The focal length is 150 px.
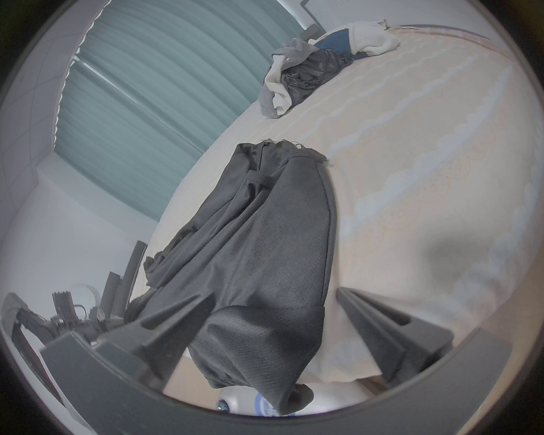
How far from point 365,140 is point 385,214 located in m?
0.09

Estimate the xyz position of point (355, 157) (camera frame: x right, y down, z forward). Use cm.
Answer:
(7.7, -5.5, 11.7)

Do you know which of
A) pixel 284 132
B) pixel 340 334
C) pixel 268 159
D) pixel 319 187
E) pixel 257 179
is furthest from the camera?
pixel 284 132

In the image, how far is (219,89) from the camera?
1.11 meters

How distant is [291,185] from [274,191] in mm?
20

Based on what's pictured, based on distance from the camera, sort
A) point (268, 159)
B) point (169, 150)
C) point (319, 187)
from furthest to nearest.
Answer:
point (169, 150) > point (268, 159) > point (319, 187)

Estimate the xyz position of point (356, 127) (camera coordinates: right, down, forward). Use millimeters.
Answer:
(94, -101, 134)

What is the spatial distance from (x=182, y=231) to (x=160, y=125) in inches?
69.48

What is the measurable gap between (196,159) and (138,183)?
1.04 m

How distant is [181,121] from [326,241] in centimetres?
186.9

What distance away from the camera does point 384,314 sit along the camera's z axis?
0.06 metres

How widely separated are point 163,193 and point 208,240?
7.556 ft

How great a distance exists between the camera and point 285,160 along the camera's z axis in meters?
0.17

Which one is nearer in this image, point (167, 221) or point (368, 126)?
point (368, 126)

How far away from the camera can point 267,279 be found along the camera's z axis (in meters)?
0.10

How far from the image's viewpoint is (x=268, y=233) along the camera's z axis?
12.8 centimetres

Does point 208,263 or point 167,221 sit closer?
point 208,263

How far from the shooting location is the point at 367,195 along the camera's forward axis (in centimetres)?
9.5

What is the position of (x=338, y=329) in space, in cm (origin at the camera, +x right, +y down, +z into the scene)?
(4.0, 6.7, 7.0)

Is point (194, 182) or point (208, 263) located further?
point (194, 182)

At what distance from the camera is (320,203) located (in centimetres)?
11.3

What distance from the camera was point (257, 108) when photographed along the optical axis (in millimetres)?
651

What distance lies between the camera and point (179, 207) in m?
0.61
